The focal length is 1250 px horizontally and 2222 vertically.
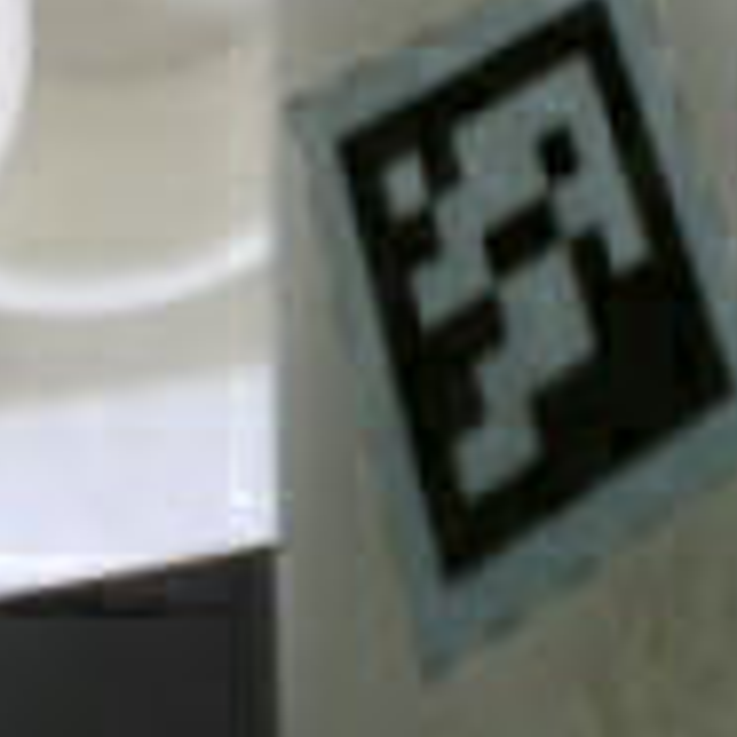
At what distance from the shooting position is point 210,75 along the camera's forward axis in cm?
14.7

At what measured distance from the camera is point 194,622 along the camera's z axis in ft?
0.716

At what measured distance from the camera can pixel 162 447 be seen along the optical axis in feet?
0.519

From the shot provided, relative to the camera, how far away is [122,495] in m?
0.162

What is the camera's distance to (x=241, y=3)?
0.145 metres

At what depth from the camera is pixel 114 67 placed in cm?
14.7

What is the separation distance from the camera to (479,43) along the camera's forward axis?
0.081 m

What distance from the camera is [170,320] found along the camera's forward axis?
0.151m
